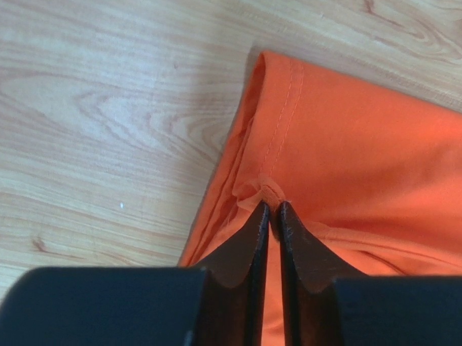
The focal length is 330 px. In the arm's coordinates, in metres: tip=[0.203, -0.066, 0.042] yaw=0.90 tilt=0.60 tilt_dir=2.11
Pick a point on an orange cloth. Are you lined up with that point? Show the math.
Orange cloth: at (430, 194)
Going straight down, the gripper lands at: (262, 186)
Offset right in the picture ≈ 0.105 m
Offset up in the picture ≈ -0.015 m
Picture right, in the arm's axes = (cos(yaw), sin(yaw)) = (cos(0.90), sin(0.90)) = (0.622, 0.783)
Picture up, in the arm's axes = (-sin(yaw), cos(yaw)) = (-0.783, 0.622)
Move = offset right * picture right + offset up * picture up = 0.105 * (0.622, 0.783) + (-0.015) * (-0.783, 0.622) = (0.077, 0.073) m
Goal = tip + move = (0.203, -0.066) + (0.077, 0.073) = (0.280, 0.007) m
Length of the move = sqrt(0.077^2 + 0.073^2) = 0.106 m
Lined up (within 0.02 m)? 0.106 >= 0.02, so no
